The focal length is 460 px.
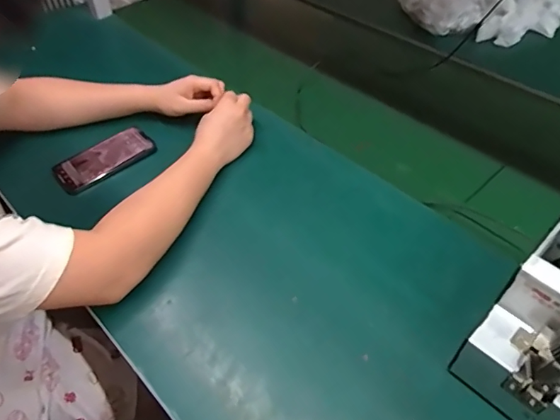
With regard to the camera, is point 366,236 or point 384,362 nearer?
point 384,362

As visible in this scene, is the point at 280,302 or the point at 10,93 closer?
the point at 280,302

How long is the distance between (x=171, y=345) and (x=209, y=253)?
13.8cm

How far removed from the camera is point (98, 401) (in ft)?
2.305

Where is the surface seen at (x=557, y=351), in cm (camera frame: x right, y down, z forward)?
(22.2, 11.3, 37.2)

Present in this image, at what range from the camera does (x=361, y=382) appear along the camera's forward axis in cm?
51.0

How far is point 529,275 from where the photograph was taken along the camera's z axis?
0.428 meters

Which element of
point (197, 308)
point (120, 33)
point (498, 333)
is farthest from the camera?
point (120, 33)

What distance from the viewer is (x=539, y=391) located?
424 millimetres

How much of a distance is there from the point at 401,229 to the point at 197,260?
0.282 meters

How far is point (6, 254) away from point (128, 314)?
0.162 meters

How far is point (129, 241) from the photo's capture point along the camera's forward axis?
0.576 metres

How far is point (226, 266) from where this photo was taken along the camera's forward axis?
611mm

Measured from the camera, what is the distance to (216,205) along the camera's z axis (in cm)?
68.4

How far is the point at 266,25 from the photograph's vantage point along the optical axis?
1.275 meters

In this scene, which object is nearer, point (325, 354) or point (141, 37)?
point (325, 354)

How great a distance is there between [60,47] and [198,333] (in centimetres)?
84.6

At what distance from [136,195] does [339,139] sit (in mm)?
380

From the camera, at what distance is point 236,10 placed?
49.26 inches

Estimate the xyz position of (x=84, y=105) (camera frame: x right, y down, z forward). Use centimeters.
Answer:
(-33.9, -18.1, 78.3)

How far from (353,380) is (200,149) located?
395mm

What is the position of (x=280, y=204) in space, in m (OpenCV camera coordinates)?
(0.000, -0.008, 0.663)

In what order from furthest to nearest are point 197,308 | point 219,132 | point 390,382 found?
point 219,132 > point 197,308 > point 390,382
